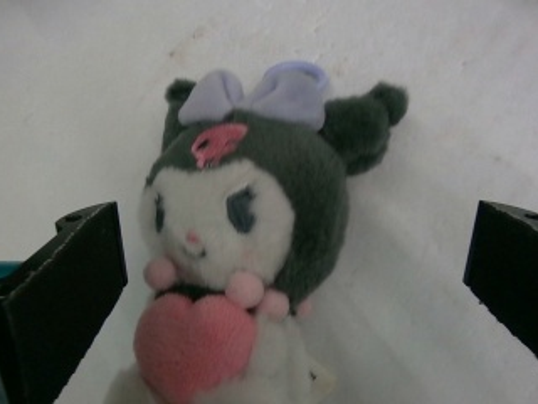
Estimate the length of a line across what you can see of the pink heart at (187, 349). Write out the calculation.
True size ≈ 2.6 cm
Opposite edges: (135, 349), (251, 349)
Apparent size = 251 − 135 = 116 px
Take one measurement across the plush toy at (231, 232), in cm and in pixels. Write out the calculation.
True size ≈ 5.8 cm
Opposite edges: (140, 211), (335, 257)
Apparent size = √((335 − 140)² + (257 − 211)²) = 200 px
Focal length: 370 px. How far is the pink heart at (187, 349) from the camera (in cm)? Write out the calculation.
Distance = focal length × true size ÷ apparent size = 370 × 2.6 ÷ 116 = 8.3 cm
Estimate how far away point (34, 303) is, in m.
0.061
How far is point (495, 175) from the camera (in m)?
0.131
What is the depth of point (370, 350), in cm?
12.1
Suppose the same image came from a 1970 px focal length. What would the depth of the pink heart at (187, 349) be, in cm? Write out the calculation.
Distance = focal length × true size ÷ apparent size = 1970 × 2.6 ÷ 116 = 44.2 cm
